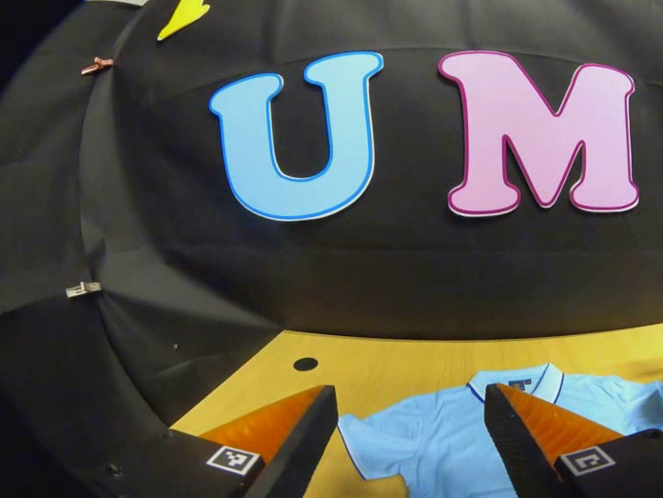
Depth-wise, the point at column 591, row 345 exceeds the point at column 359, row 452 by 8.4 cm.
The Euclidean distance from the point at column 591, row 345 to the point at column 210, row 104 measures 94.2 cm.
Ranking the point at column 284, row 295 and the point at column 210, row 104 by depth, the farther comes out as the point at column 284, row 295.
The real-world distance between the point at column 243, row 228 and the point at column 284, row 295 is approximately 18.3 cm.
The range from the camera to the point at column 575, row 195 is 36.3 cm.
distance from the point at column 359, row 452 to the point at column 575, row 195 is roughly 54.9 cm
